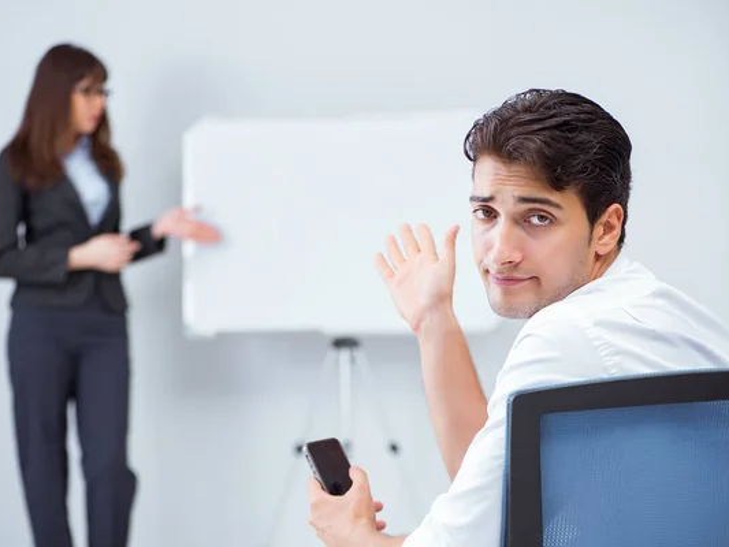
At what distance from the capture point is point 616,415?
79 cm

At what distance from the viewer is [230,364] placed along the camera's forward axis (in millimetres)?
3584

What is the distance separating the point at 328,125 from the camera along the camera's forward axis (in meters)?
3.31

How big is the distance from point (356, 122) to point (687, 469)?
8.57ft

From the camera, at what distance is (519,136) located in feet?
3.72

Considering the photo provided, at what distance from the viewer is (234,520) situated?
3.58 metres

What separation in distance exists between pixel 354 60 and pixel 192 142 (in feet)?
2.33

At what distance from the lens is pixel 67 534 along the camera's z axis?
295 cm

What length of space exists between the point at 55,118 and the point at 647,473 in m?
2.55

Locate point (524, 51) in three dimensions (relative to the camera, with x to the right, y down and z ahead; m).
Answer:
(0.60, -0.84, 3.54)

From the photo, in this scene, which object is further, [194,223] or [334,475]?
[194,223]

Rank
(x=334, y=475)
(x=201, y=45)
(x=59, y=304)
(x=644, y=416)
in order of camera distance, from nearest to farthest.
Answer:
(x=644, y=416), (x=334, y=475), (x=59, y=304), (x=201, y=45)

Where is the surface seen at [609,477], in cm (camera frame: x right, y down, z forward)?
(21, 17, 80)

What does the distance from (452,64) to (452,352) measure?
2.40 meters

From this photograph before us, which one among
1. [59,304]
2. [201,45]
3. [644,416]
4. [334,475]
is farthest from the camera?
[201,45]

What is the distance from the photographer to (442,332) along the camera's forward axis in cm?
132

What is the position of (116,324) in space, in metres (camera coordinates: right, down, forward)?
(-0.80, 0.17, 3.02)

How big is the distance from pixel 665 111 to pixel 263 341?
176 centimetres

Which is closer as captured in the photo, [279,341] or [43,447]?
[43,447]

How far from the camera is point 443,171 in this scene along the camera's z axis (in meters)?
3.29

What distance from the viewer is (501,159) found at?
1161mm

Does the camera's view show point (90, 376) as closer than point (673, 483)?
No

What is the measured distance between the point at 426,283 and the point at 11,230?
2.04 m
